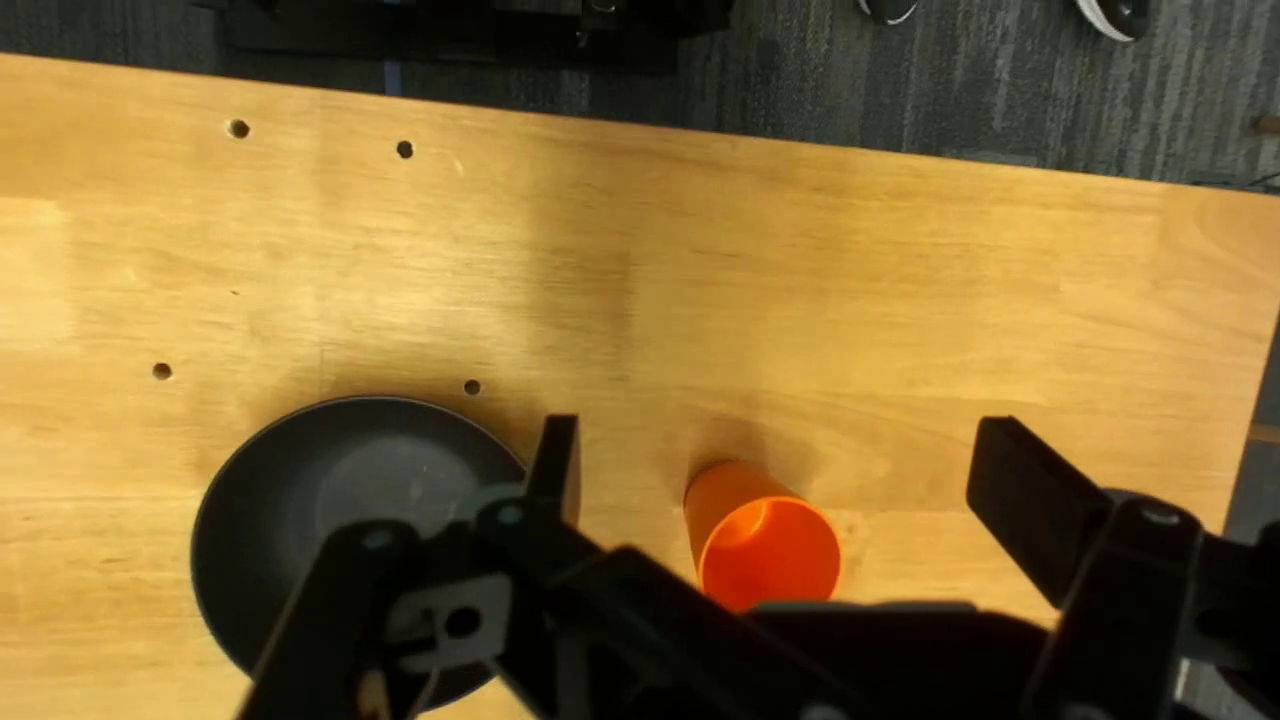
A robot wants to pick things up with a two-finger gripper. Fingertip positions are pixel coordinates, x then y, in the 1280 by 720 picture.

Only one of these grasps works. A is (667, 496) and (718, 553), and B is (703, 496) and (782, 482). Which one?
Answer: A

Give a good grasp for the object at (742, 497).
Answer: [[679, 543], [772, 455]]

